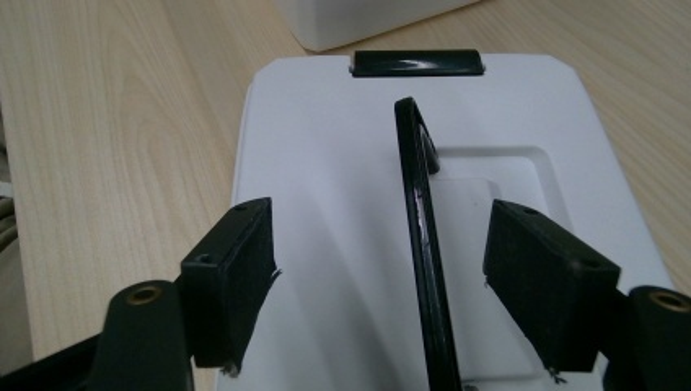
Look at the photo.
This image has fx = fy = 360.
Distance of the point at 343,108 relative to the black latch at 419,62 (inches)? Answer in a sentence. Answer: The black latch at 419,62 and the point at 343,108 sit about 1.9 inches from each other.
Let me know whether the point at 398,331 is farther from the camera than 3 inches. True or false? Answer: true
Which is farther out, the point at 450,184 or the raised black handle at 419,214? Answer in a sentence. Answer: Measured from the camera, the farther of the point at 450,184 and the raised black handle at 419,214 is the point at 450,184.
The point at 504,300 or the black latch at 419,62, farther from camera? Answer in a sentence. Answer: From the camera's viewpoint, the farther of the point at 504,300 and the black latch at 419,62 is the black latch at 419,62.
